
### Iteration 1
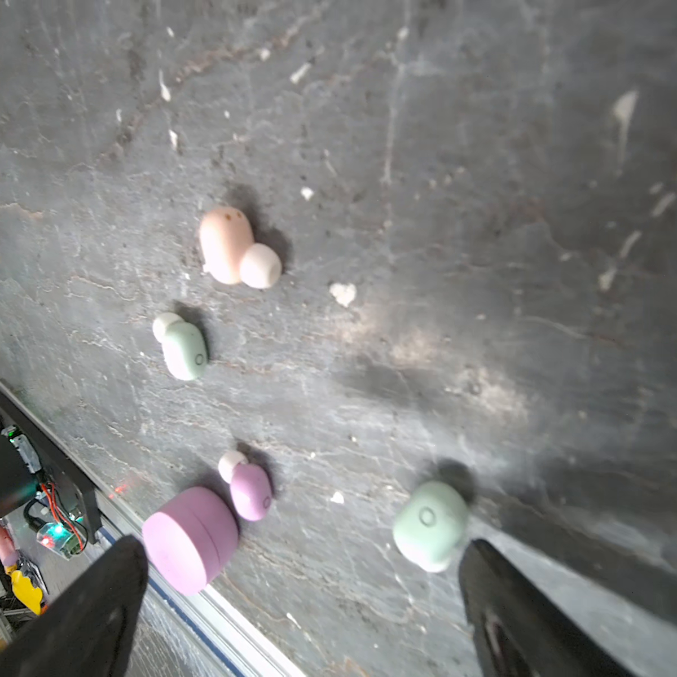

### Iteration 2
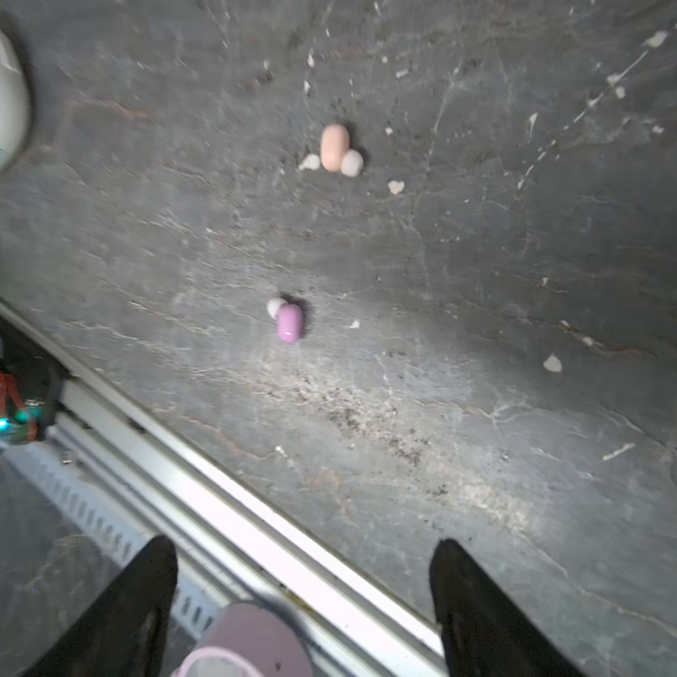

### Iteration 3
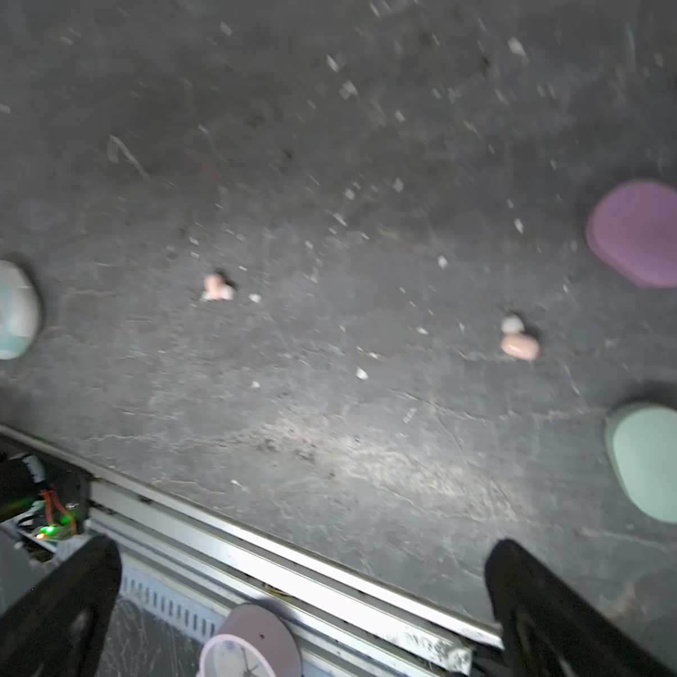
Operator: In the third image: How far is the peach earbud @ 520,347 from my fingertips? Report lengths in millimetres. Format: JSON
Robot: {"answer_mm": 207}
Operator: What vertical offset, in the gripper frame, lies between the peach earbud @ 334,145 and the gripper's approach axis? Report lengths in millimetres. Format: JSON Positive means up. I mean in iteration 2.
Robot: {"up_mm": 83}
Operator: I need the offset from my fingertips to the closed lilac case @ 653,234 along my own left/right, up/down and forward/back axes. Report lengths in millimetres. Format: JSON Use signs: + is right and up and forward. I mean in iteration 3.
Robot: {"right_mm": 187, "up_mm": 44, "forward_mm": 139}
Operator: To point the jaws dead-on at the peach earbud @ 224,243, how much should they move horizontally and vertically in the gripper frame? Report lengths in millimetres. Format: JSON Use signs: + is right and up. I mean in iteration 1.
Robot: {"right_mm": -22, "up_mm": 61}
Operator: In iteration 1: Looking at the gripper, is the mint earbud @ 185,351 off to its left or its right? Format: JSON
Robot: {"answer": "left"}
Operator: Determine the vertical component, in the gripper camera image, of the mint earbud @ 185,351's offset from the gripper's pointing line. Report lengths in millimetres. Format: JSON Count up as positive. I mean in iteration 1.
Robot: {"up_mm": 20}
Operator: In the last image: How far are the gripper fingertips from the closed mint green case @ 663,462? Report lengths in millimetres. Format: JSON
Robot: {"answer_mm": 224}
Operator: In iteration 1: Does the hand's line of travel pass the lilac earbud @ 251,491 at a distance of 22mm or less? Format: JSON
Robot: {"answer": false}
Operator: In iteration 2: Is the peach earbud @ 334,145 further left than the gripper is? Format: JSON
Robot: {"answer": false}
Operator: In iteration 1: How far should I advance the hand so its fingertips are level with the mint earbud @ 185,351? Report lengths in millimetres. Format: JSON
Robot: {"answer_mm": 65}
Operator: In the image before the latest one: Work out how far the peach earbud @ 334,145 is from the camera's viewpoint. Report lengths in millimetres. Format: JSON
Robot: {"answer_mm": 198}
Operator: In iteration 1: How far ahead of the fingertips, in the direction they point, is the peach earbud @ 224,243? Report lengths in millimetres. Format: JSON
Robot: {"answer_mm": 48}
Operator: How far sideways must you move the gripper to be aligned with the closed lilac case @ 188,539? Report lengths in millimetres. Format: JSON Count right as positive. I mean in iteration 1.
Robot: {"right_mm": -50}
